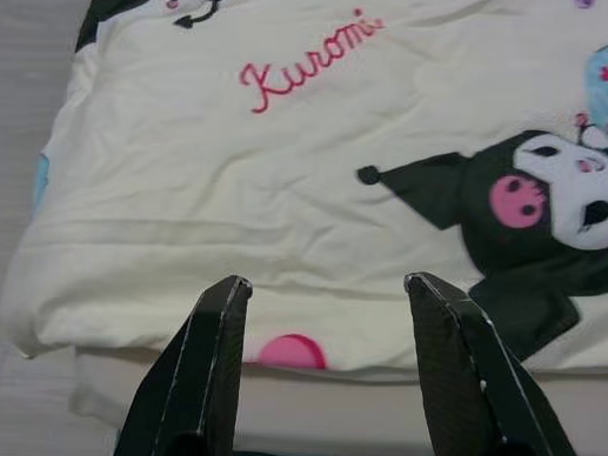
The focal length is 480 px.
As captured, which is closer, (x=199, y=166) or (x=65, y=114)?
(x=199, y=166)

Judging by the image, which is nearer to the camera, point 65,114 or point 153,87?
point 153,87

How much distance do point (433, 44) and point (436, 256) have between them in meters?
0.193

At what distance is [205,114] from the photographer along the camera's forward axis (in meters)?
0.393

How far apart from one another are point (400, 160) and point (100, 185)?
0.234 meters

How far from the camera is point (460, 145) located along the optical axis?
377 millimetres

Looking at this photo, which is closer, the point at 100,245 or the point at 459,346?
the point at 459,346

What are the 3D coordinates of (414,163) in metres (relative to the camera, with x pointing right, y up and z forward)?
(0.085, 0.049, 0.371)

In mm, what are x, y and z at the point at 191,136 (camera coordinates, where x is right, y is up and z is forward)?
(-90, 72, 385)

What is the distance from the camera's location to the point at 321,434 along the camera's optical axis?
0.343 meters

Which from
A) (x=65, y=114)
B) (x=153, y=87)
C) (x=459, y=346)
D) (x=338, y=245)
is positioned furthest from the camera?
(x=65, y=114)

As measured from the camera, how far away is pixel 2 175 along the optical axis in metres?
0.912

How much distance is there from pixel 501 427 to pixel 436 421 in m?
0.027

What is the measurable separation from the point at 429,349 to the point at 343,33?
1.238 ft

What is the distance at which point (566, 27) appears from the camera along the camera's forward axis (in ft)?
1.392

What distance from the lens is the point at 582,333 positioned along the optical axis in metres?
0.329

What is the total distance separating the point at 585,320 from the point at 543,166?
0.378 feet

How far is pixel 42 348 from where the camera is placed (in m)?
0.390

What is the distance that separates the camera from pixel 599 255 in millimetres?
348

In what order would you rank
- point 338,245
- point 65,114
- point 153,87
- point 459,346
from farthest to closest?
point 65,114 → point 153,87 → point 338,245 → point 459,346

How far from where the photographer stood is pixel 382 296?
0.345 metres

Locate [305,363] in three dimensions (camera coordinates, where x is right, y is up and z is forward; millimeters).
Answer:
(1, -93, 329)
